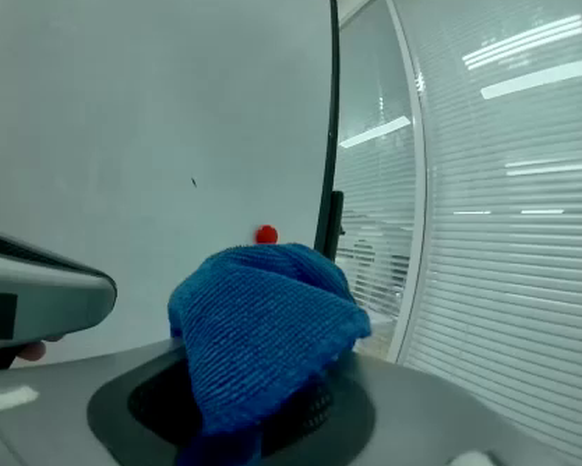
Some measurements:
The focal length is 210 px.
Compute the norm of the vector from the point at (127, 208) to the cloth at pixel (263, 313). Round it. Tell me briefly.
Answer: Somewhere around 19 cm.
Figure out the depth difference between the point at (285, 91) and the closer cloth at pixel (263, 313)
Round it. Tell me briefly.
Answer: Just about 20 cm.
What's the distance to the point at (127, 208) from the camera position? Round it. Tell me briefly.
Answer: Approximately 17 cm.
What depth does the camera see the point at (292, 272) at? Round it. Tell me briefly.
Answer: It's roughly 9 cm from the lens.
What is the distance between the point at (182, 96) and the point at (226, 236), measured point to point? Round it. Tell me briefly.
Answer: Around 17 cm.
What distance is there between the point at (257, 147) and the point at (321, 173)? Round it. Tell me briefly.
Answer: Straight line: 11 cm.
